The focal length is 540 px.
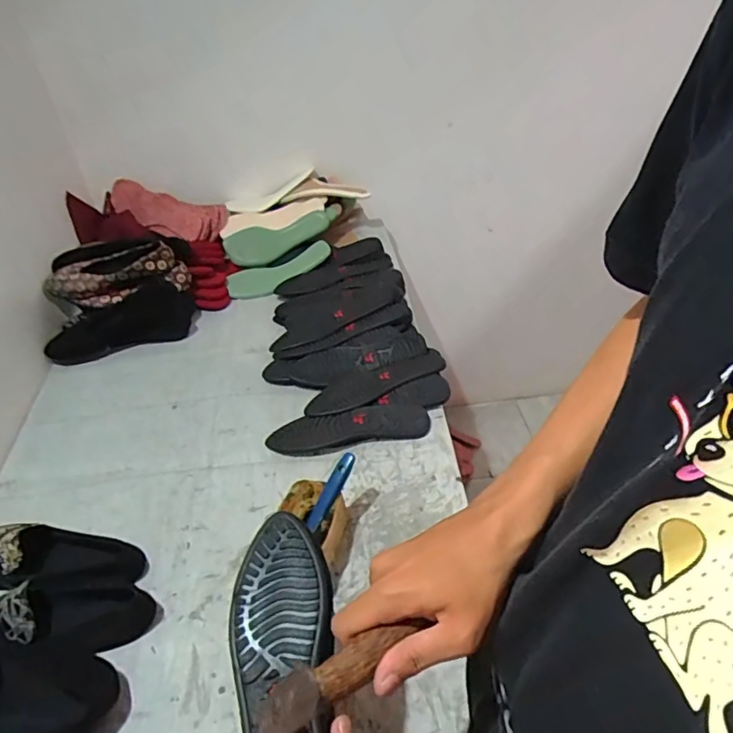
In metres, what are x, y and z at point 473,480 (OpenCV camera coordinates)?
(0.316, 0.336, 1.579)

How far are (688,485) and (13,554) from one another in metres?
0.724

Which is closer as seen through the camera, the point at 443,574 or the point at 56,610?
the point at 443,574

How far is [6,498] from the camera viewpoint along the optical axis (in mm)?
766

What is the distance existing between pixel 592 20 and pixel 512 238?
48.3 centimetres

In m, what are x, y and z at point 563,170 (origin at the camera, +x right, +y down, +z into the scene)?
(0.476, -0.474, 1.297)

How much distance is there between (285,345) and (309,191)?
433 millimetres

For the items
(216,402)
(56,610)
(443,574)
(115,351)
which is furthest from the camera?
(115,351)

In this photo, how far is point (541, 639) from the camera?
29.7cm

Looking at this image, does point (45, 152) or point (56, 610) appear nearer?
point (56, 610)

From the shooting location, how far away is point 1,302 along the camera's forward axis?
912mm

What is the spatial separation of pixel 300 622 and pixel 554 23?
113.4 cm

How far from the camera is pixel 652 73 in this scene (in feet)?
3.891

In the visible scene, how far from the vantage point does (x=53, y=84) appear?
817mm

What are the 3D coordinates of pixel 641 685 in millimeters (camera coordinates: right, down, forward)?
(123, 143, 240)

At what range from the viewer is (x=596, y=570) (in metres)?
0.261

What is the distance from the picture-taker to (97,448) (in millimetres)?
834

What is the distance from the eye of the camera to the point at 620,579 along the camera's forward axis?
0.825ft

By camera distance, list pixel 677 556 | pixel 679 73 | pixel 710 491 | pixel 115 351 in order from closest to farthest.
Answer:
pixel 710 491, pixel 677 556, pixel 115 351, pixel 679 73

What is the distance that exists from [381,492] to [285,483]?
0.139 m

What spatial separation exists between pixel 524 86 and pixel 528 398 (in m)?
0.975

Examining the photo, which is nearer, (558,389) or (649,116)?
(649,116)

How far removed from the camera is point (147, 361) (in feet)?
3.182
